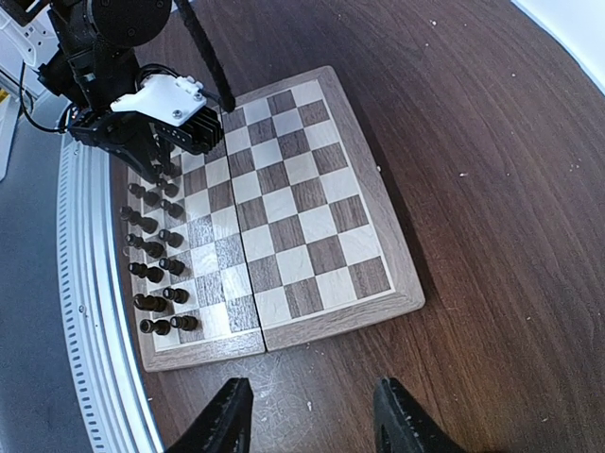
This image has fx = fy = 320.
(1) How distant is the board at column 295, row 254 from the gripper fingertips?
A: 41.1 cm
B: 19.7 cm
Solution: B
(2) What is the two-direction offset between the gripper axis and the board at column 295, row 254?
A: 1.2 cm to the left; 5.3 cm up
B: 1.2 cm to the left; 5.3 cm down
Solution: B
